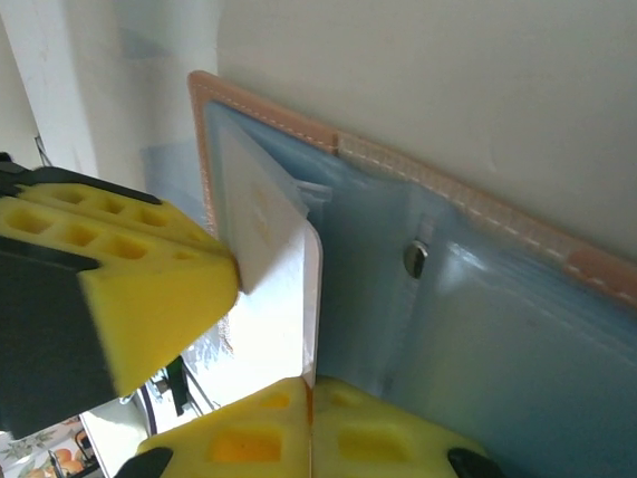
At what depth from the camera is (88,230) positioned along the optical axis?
0.114 metres

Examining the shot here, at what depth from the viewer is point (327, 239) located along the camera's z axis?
9.6 centimetres

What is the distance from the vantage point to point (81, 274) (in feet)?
0.313

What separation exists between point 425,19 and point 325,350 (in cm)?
7.8

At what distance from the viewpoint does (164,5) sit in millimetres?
128

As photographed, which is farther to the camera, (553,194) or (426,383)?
(426,383)

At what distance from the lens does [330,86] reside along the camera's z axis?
0.083 m

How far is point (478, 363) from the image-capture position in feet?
0.239

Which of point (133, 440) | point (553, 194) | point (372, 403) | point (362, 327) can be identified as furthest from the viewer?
point (133, 440)

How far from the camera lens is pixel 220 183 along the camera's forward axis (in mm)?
127

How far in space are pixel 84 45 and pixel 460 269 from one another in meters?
0.226

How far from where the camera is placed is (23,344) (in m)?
0.100

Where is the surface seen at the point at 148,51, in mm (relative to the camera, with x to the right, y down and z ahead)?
(-59, -65, 150)

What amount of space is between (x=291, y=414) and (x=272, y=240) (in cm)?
4.2

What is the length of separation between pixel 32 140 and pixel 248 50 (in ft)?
1.753

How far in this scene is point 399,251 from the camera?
0.080m

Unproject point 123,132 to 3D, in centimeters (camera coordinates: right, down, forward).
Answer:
(-9.4, -5.1, 20.8)

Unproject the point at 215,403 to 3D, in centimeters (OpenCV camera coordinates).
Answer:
(-5.7, 9.2, 24.1)

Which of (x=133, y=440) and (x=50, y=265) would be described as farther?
(x=133, y=440)

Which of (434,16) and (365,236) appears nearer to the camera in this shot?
(434,16)

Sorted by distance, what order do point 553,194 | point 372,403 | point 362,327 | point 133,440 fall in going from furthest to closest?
1. point 133,440
2. point 362,327
3. point 372,403
4. point 553,194

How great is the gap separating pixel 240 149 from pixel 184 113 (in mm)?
47
